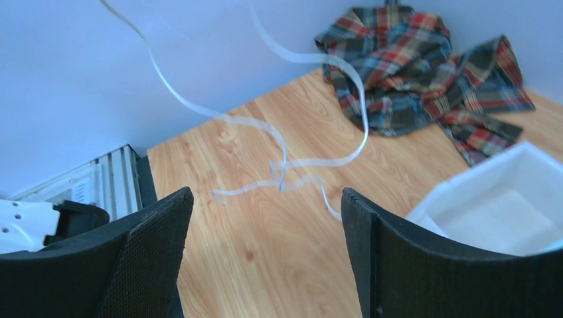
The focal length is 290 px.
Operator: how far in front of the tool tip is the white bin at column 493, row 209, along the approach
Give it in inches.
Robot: approx. 4.8in
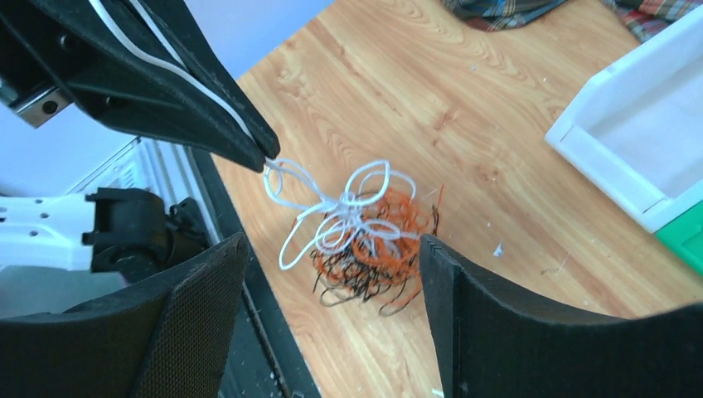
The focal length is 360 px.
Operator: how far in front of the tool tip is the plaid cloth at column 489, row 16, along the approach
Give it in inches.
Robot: approx. 15.0in
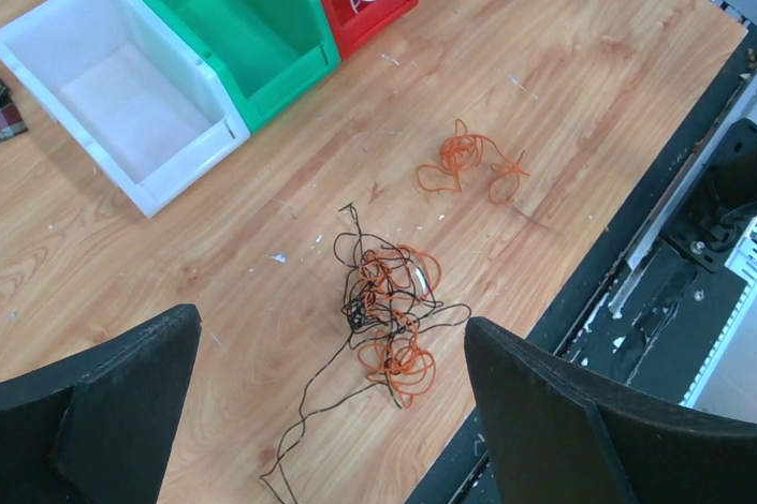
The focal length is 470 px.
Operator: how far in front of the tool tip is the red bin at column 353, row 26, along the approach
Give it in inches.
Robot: approx. 15.3in
